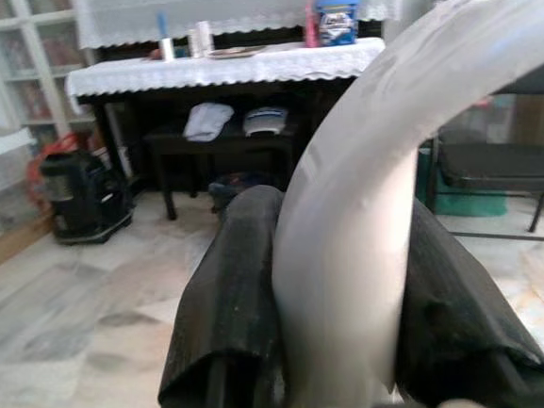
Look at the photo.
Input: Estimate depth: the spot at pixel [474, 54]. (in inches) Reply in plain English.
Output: Maybe 2.4 inches.
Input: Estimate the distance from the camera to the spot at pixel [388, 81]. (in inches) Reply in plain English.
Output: 2.7 inches from the camera.
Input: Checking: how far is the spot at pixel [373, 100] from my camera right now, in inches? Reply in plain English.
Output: The spot at pixel [373, 100] sits about 2.7 inches away.
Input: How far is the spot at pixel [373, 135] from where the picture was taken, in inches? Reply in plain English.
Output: The depth is 2.7 inches.
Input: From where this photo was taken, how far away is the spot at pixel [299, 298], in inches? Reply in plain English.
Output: 2.4 inches.
